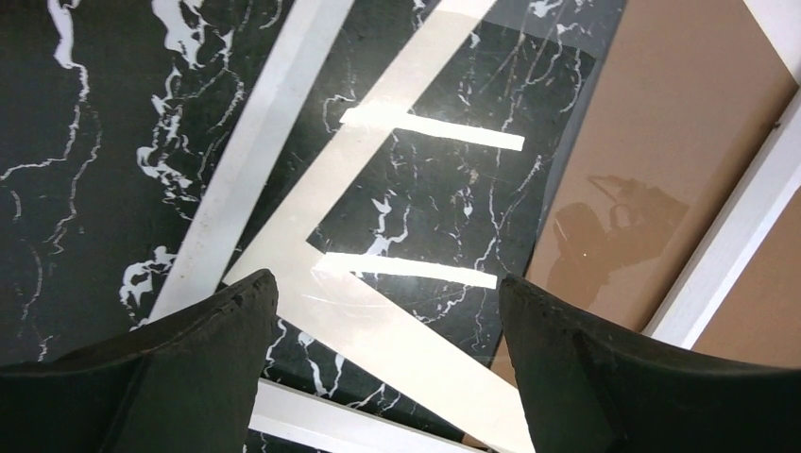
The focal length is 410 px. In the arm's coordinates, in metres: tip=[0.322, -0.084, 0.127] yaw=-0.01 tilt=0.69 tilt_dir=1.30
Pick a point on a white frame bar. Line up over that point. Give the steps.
White frame bar: at (769, 184)
Going straight down, the gripper lands at: (351, 222)
Offset right in the picture ≈ 0.294 m
Offset up in the picture ≈ 0.021 m
Picture right, in the arm's axes = (cos(yaw), sin(yaw)) = (cos(-0.01), sin(-0.01)) = (1.000, -0.010)
Picture up, in the arm's axes = (-sin(yaw), cos(yaw)) = (0.010, 1.000)
Move = offset right × picture right + offset up × picture up = 0.294 × (1.000, -0.010) + 0.021 × (0.010, 1.000) = (0.294, 0.018) m
Target = tip + move = (0.322, -0.084) + (0.294, 0.018) = (0.616, -0.066) m
Distance to move = √(0.294² + 0.018²) = 0.295 m
Lined up before moving (within 0.02 m)? 0.295 ≥ 0.02, so no
